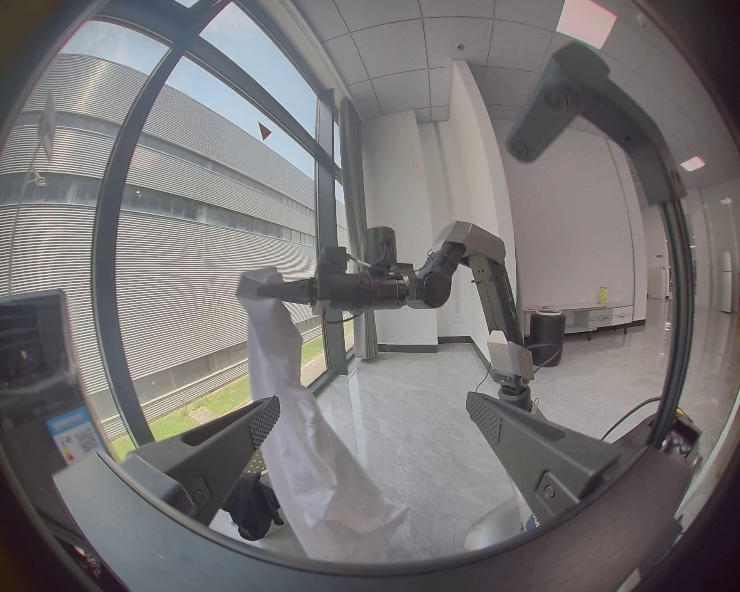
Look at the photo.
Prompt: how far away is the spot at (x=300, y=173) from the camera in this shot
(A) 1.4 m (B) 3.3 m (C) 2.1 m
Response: (A)

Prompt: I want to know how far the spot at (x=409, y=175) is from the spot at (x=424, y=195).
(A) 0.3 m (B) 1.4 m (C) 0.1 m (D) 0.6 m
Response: (A)

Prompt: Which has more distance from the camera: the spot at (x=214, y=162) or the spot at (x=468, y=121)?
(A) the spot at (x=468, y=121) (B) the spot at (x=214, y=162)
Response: (A)

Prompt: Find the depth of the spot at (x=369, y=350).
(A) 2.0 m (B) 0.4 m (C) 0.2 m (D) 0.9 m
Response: (A)

